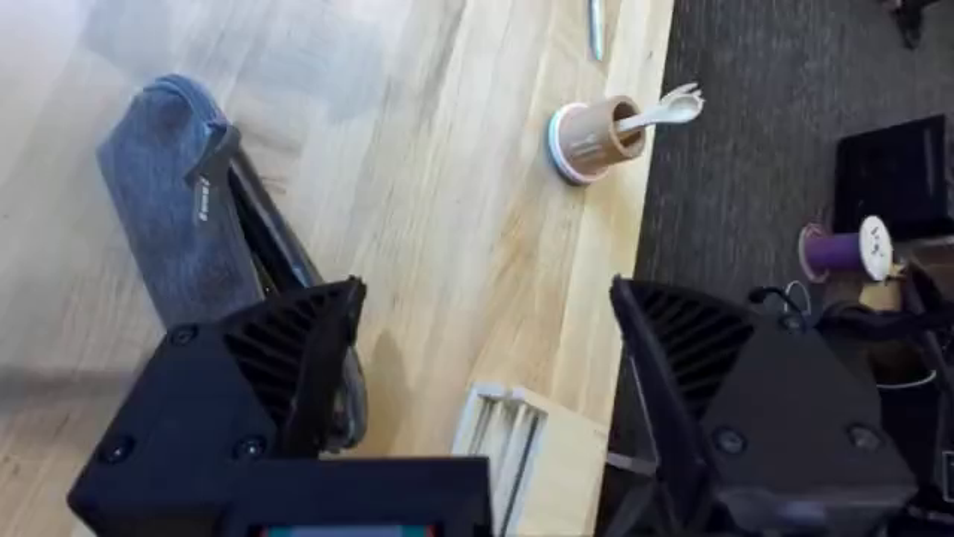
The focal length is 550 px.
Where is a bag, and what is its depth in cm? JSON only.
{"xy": [178, 209], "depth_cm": 27.5}
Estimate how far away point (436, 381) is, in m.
0.431
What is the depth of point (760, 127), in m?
2.284
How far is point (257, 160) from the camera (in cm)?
37.2
